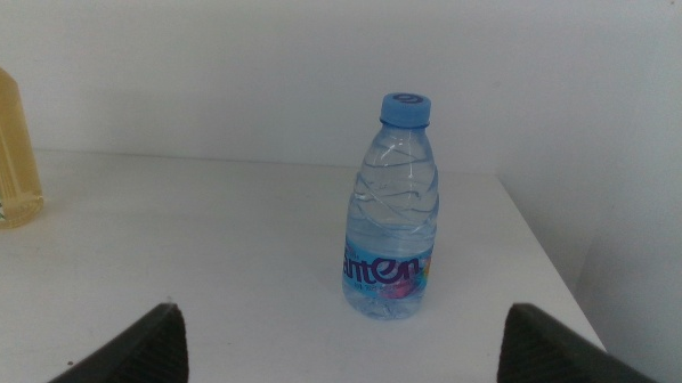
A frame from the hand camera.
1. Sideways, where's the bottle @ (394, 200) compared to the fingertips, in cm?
Roughly 4.5 centimetres right.
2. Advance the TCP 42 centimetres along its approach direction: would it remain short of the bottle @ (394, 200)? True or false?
false
